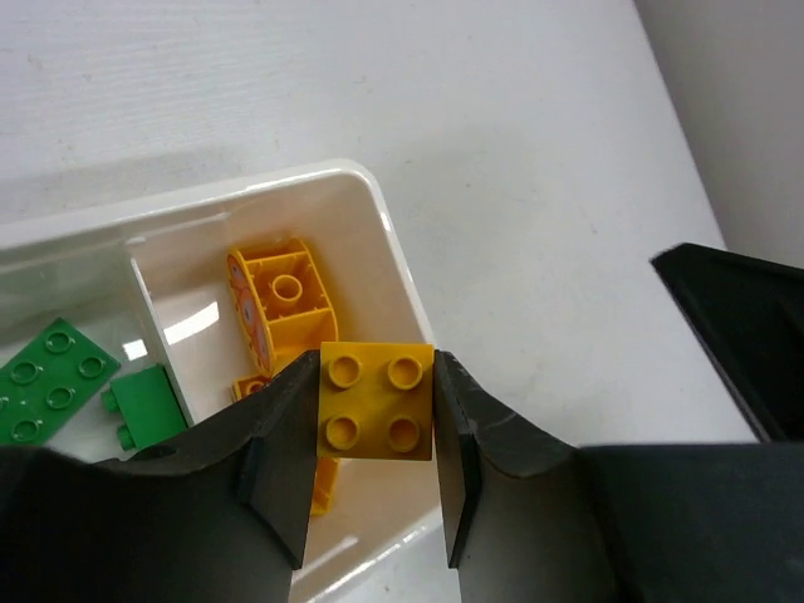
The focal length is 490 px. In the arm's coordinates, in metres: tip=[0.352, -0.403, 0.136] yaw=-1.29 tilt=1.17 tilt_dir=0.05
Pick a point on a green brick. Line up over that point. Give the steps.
Green brick: pixel (59, 369)
Where the gripper would land: (385, 362)
Offset right in the image ≈ -0.096 m
Offset up in the image ≈ 0.004 m
Image right, in the arm's axes = (cos(yaw), sin(yaw)) = (cos(-1.29), sin(-1.29)) = (0.277, -0.961)
Image up, in the arm's axes = (-sin(yaw), cos(yaw)) = (0.961, 0.277)
Move = offset right · image right + offset up · image up = -0.096 · (0.277, -0.961) + 0.004 · (0.961, 0.277) = (-0.023, 0.093) m
Goal = tip + move = (0.352, -0.403) + (-0.023, 0.093) = (0.329, -0.310) m
Distance to move = √((-0.023)² + 0.093²) = 0.096 m
Lined up before the move (within 0.02 m)? 0.096 ≥ 0.02, so no
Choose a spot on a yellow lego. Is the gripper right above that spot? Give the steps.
Yellow lego: pixel (374, 388)
Where the gripper would land: (385, 362)
Offset right in the image ≈ -0.009 m
Offset up in the image ≈ -0.009 m
Image right, in the arm's axes = (cos(yaw), sin(yaw)) = (cos(-1.29), sin(-1.29)) = (0.277, -0.961)
Image up, in the arm's axes = (-sin(yaw), cos(yaw)) = (0.961, 0.277)
Move = offset right · image right + offset up · image up = -0.009 · (0.277, -0.961) + (-0.009) · (0.961, 0.277) = (-0.011, 0.006) m
Goal = tip + move = (0.352, -0.403) + (-0.011, 0.006) = (0.341, -0.397) m
Distance to move = √((-0.011)² + 0.006²) = 0.013 m
Lined up (within 0.02 m)? 0.013 < 0.02, so yes
